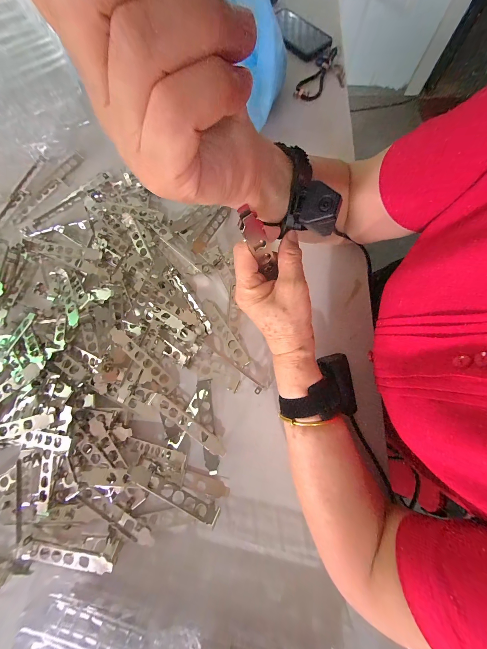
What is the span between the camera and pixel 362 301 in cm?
35.1

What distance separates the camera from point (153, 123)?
0.296 feet

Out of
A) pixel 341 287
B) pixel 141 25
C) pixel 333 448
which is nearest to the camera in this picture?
pixel 141 25

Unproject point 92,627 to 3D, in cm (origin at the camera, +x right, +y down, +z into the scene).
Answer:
(-15.3, 30.8, 22.9)

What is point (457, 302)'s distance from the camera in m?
0.20

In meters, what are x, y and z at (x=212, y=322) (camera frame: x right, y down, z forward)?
(-0.047, -0.003, 0.346)

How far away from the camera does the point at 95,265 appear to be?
361 millimetres

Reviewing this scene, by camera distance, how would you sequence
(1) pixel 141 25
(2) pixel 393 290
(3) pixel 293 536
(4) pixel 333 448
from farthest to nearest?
1. (3) pixel 293 536
2. (2) pixel 393 290
3. (4) pixel 333 448
4. (1) pixel 141 25

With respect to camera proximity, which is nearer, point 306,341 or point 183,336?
point 306,341

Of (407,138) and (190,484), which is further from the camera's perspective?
(190,484)

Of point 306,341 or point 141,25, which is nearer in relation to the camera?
point 141,25

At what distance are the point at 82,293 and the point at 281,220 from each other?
0.32m

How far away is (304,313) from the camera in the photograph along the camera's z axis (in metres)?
0.22

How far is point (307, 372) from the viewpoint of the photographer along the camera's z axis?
0.23m

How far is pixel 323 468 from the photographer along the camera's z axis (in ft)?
0.69

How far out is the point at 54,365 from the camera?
0.32 meters

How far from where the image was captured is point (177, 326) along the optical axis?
326 mm

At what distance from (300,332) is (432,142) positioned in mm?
224

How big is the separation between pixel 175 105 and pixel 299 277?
161 millimetres

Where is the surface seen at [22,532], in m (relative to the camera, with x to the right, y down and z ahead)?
(-0.269, 0.253, 0.274)

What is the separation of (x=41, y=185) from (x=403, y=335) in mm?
637

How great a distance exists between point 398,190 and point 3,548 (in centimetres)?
64.1

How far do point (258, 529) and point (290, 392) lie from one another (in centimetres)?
19.5
